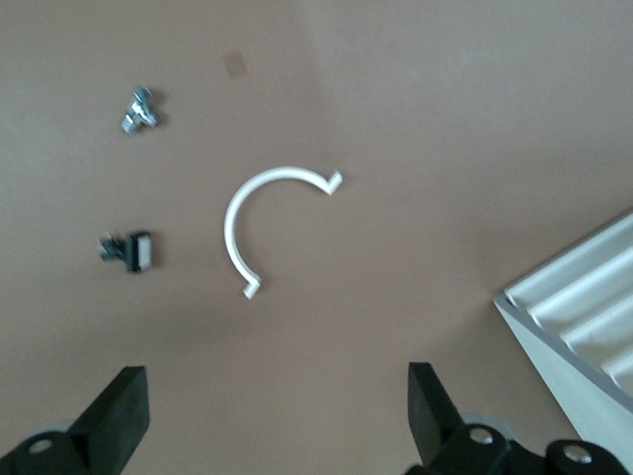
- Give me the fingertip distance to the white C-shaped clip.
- Distance is 41.7cm.
